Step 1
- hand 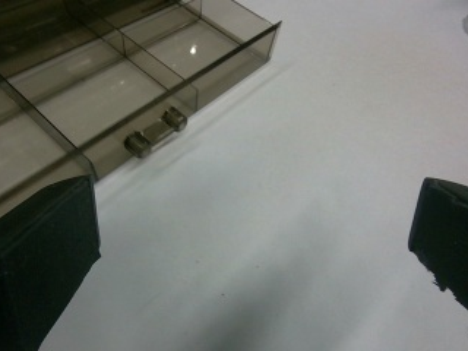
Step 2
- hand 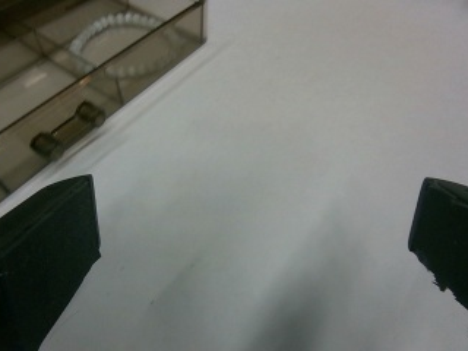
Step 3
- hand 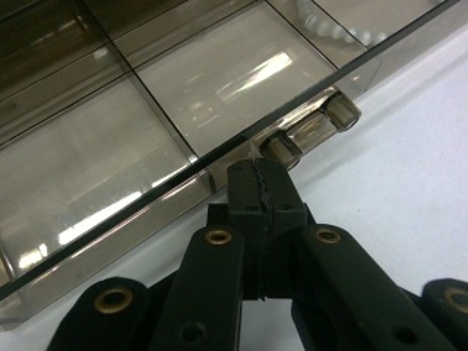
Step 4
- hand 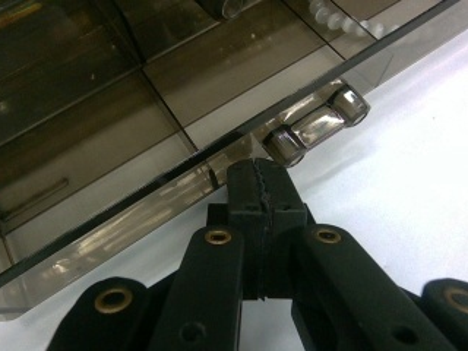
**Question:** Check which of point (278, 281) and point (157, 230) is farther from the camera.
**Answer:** point (157, 230)

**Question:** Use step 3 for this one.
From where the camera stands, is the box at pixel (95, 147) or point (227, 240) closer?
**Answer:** point (227, 240)

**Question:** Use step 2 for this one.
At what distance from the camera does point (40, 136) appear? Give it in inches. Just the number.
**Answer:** 5.3

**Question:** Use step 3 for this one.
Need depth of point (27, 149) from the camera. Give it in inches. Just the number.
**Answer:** 4.8

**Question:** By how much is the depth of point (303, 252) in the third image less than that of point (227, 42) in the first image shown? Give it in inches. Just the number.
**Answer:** 6.6

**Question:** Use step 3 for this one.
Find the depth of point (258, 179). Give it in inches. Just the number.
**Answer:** 3.4

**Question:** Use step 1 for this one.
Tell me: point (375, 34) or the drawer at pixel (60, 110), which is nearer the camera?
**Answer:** drawer at pixel (60, 110)

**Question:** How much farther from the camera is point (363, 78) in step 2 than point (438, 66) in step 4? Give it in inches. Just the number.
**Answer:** 3.1

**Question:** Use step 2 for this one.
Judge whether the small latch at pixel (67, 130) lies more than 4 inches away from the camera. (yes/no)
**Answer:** Yes

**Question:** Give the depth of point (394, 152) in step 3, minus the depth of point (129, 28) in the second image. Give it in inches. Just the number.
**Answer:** -3.9

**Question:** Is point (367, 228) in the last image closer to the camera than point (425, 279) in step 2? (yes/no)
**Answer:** Yes

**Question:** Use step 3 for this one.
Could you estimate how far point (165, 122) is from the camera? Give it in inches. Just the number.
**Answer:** 4.9

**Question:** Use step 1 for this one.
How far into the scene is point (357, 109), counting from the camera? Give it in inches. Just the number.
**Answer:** 8.5

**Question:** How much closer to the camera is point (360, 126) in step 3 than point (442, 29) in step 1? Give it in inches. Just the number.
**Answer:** 6.9

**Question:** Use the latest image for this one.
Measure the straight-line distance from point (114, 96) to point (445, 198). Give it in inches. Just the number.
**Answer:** 5.1

